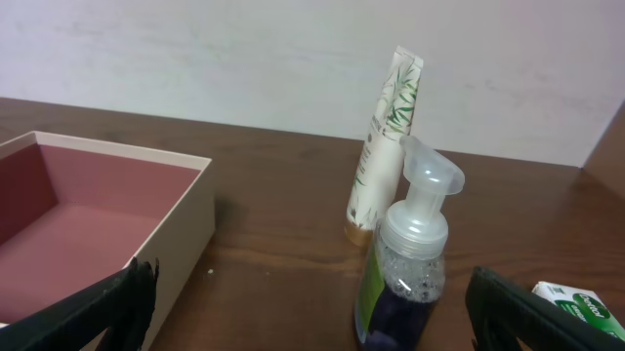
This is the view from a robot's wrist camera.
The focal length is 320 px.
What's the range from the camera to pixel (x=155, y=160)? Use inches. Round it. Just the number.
12
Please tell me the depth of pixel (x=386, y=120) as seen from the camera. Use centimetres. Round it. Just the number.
29
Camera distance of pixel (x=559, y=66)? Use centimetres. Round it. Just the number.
53
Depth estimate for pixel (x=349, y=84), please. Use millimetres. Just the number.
557
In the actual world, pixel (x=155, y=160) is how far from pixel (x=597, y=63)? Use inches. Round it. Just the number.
27
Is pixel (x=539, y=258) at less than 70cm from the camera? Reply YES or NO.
YES
